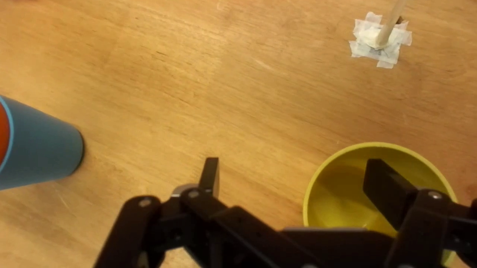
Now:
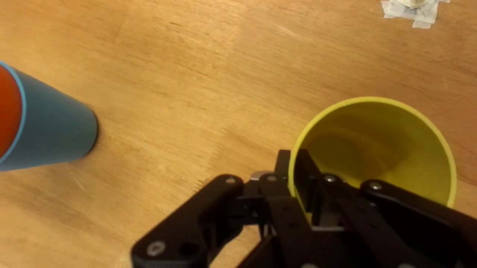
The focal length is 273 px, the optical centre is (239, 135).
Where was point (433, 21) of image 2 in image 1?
[395, 62]
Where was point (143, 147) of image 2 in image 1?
[125, 168]
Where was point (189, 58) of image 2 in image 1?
[172, 86]
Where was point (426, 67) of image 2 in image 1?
[388, 104]
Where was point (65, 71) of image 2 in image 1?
[55, 93]
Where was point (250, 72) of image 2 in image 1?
[229, 102]
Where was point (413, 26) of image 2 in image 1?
[378, 65]
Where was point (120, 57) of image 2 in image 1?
[108, 81]
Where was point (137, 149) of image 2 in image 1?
[120, 169]
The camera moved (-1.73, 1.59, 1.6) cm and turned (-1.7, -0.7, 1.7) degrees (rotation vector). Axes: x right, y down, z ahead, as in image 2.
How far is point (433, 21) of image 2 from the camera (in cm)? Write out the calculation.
In image 1: (395, 62)
Lens distortion: small
Without the rotation = (395, 62) rotated by (1.7, 0.7, -1.7) degrees = (398, 48)
Shift in x = 398 - 433 = -35 px
Pixels from centre = 398 - 239 = 159 px
Depth = (focal length * move right - pixels from centre * move ahead) / shift = (273 * (-1.73) - 159 * 1.6) / (-35) = (-472.29 - 254.4) / (-35) = -726.69 / (-35) = 20.8 cm
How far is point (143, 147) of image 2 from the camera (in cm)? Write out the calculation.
In image 1: (125, 168)
Lens distortion: small
Without the rotation = (125, 168) rotated by (1.7, 0.7, -1.7) degrees = (130, 163)
Shift in y = 163 - 147 = 16 px
Pixels from centre = 163 - 135 = 28 px
Depth = (focal length * move down - pixels from centre * move ahead) / shift = (273 * 1.59 - 28 * 1.6) / 16 = (434.07 - 44.8) / 16 = 389.27 / 16 = 24.3 cm
